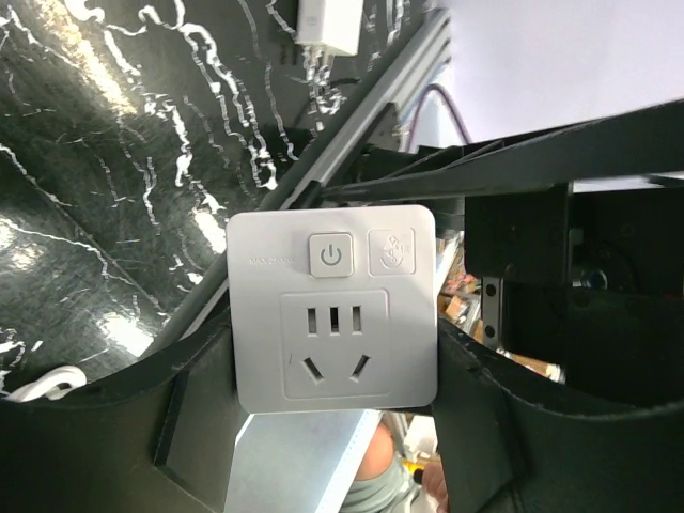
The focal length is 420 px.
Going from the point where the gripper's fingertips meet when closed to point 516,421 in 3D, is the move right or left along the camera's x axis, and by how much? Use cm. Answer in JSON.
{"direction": "right", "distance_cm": 3.3}

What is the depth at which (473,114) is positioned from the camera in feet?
2.370

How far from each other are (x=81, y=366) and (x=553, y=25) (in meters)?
0.657

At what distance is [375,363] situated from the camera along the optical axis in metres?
0.118

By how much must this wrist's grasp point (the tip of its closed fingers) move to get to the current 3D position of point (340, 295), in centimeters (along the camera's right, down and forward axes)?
(0.1, -1.0, -3.4)

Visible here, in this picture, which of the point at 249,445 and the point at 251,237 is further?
the point at 249,445

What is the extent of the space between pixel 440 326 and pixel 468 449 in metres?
0.036

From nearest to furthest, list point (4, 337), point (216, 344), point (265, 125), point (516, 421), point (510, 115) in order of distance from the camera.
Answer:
point (516, 421) → point (216, 344) → point (4, 337) → point (265, 125) → point (510, 115)

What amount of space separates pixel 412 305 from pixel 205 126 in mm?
226

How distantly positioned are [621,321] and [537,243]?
42 millimetres

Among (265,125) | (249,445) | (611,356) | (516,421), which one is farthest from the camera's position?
(249,445)

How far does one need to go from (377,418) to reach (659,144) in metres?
0.782

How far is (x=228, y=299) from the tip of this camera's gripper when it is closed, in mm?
223

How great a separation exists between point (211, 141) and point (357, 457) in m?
0.668

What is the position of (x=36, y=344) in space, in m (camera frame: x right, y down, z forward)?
(-0.165, 0.045, 0.221)

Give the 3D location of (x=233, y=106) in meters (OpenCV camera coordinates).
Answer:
(-0.079, -0.111, 0.299)

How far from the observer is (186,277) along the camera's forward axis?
302mm

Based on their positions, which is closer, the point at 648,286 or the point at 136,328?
the point at 648,286

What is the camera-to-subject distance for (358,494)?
0.957 meters

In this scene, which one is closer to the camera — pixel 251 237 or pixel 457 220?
pixel 251 237

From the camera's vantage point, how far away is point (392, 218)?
0.113 m

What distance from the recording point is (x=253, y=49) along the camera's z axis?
302 mm

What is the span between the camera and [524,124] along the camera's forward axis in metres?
0.688

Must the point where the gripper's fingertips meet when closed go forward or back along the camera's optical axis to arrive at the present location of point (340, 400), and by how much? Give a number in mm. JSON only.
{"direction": "back", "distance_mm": 30}

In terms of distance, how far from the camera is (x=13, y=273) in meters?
0.203

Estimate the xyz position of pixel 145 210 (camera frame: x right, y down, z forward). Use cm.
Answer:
(-12.3, -3.1, 25.9)

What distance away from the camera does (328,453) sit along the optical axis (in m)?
0.630
